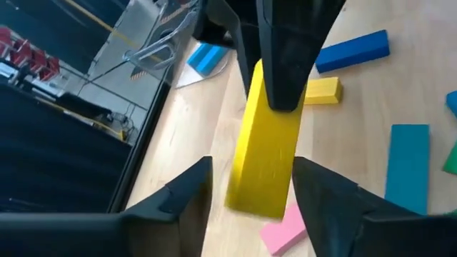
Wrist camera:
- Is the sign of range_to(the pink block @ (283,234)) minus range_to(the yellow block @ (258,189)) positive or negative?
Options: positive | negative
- positive
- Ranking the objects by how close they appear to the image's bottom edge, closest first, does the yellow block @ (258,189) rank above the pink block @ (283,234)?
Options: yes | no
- no
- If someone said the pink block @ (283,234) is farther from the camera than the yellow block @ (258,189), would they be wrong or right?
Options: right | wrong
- right
